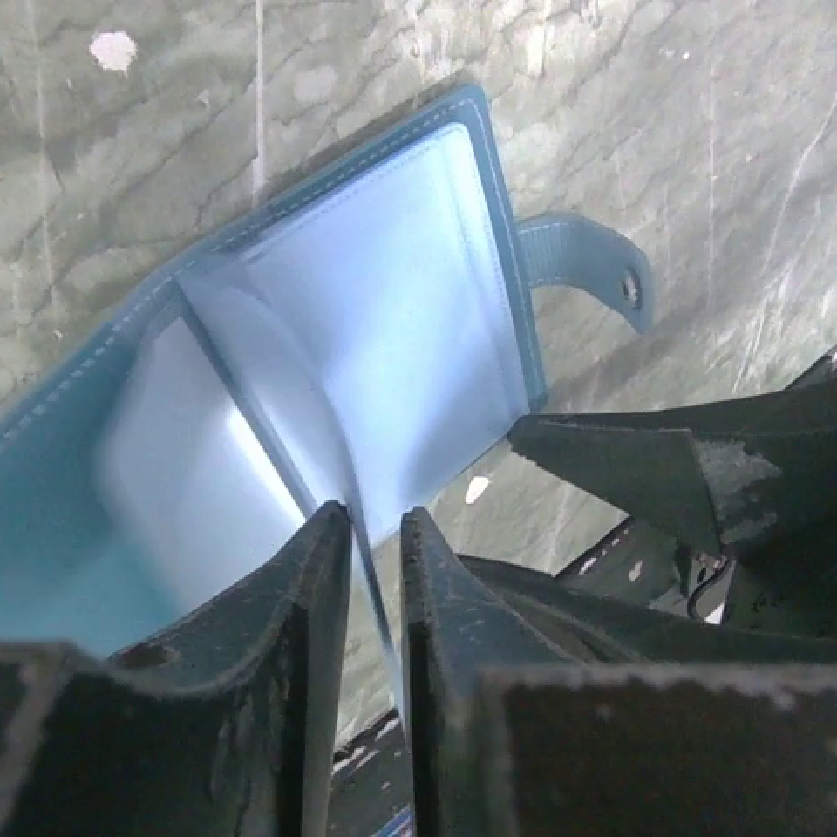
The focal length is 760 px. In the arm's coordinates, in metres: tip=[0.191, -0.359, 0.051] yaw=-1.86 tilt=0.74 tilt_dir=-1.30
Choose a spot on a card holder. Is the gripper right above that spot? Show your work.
Card holder: pixel (138, 483)
Going straight down, the gripper lands at: (275, 428)
Error right in the image ≈ -0.032 m
Error up in the image ≈ -0.003 m
Image right, in the arm's axes = (cos(yaw), sin(yaw)) = (cos(-1.86), sin(-1.86)) = (-0.285, -0.958)
Image up, in the arm's axes = (-sin(yaw), cos(yaw)) = (0.958, -0.285)
Move = error right × image right + error up × image up = -0.032 × (-0.285, -0.958) + (-0.003) × (0.958, -0.285) = (0.006, 0.032) m
Target = tip + move = (0.191, -0.359) + (0.006, 0.032) = (0.197, -0.327) m
Length of the move = √(0.006² + 0.032²) = 0.033 m
Lined up (within 0.02 m)? 0.033 ≥ 0.02, so no
